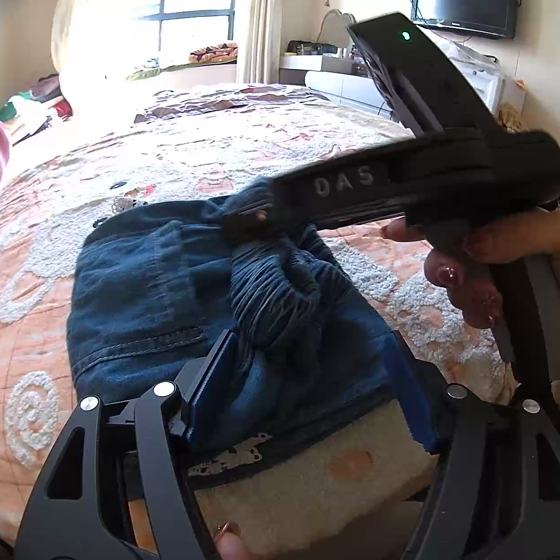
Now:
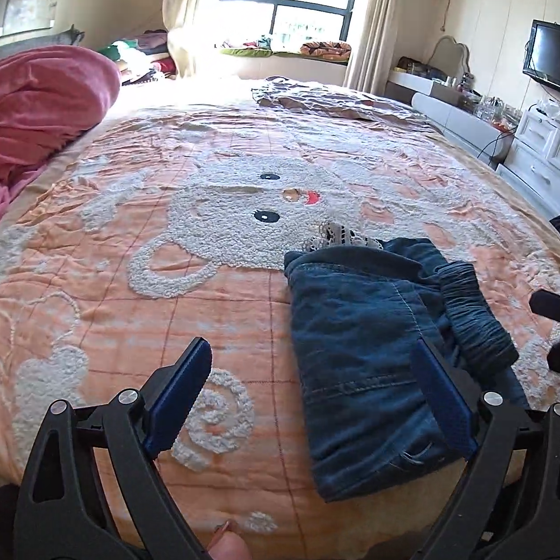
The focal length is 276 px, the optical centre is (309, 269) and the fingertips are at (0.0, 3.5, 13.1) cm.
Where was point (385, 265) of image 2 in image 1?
[163, 216]
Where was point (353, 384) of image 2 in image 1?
[87, 359]
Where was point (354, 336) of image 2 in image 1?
[95, 306]
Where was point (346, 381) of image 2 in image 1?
[83, 357]
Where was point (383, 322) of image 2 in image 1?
[125, 281]
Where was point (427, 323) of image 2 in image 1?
[176, 271]
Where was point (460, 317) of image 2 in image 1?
[243, 260]
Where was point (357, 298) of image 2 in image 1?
[110, 263]
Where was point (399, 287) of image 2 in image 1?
[160, 233]
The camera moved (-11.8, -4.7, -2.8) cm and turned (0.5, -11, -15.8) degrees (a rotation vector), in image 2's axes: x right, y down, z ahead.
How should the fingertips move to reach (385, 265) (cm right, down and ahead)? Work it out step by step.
Match in image 1: (163, 216)
Lens distortion: too large to triangulate
Depth ≈ 21.3 cm
Right of the camera ≈ 6.1 cm
Down from the camera ≈ -0.3 cm
Offset = (right, down, depth) - fingertips = (6.1, -0.3, 21.3) - (0.0, 3.5, 13.1) = (6.1, -3.8, 8.2) cm
Between the fingers? no
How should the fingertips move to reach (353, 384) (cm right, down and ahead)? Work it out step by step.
Match in image 1: (87, 359)
Lens distortion: too large to triangulate
Depth ≈ 14.0 cm
Right of the camera ≈ 2.4 cm
Down from the camera ≈ 6.3 cm
Offset = (right, down, depth) - fingertips = (2.4, 6.3, 14.0) - (0.0, 3.5, 13.1) = (2.4, 2.8, 0.9) cm
Between the fingers? no
